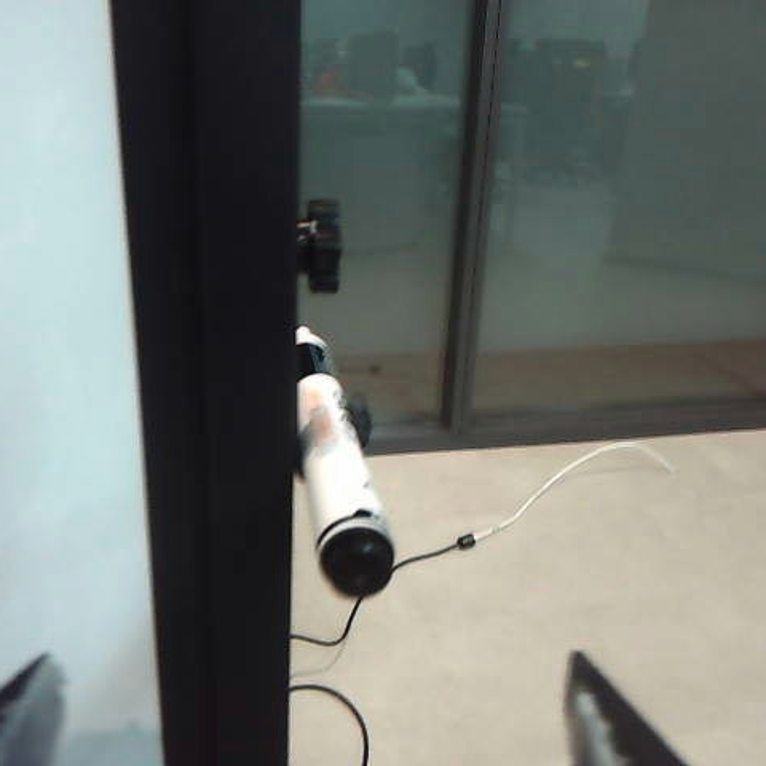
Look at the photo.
gap fingertips the white telescope located at x=337, y=487: 6.3 cm
